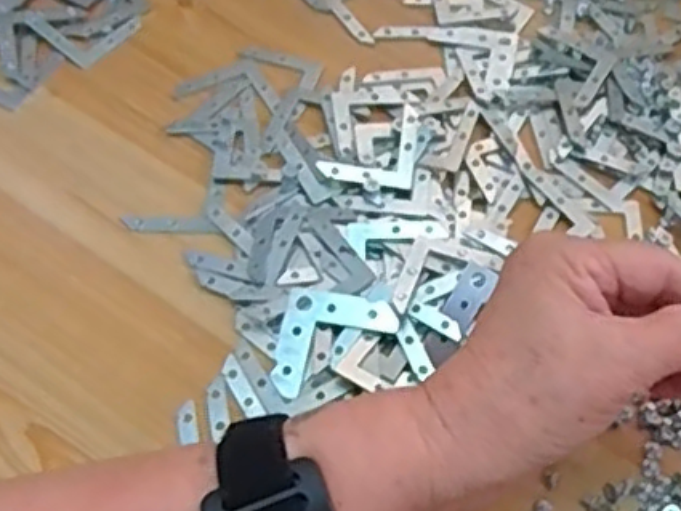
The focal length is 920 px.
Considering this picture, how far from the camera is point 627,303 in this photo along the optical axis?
0.959 ft

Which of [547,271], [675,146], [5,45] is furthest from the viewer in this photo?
[5,45]

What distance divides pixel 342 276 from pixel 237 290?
44mm

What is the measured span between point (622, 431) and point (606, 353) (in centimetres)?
10.2

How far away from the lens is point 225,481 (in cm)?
27.4

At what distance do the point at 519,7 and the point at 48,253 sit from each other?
271 mm

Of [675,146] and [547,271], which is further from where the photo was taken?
[675,146]

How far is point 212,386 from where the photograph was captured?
36.6 centimetres

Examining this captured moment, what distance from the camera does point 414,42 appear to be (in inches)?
18.90

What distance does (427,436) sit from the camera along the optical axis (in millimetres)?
270

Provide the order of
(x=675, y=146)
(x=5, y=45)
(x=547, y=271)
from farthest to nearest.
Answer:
(x=5, y=45) > (x=675, y=146) > (x=547, y=271)

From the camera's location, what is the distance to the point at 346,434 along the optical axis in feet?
0.90

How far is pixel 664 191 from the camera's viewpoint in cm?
41.6

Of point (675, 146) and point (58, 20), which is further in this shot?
point (58, 20)

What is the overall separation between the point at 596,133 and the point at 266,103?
160mm

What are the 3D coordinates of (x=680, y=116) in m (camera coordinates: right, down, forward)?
(0.167, -0.069, 0.438)

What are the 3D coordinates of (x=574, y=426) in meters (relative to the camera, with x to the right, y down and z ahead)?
(0.070, 0.051, 0.267)

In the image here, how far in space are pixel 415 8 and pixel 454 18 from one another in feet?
0.07

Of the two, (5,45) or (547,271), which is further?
(5,45)

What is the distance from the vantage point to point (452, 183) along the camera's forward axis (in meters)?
0.42

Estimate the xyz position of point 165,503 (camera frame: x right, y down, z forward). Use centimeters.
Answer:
(-5.0, 7.3, 27.4)

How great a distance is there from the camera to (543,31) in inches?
18.74

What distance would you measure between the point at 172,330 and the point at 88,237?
62mm
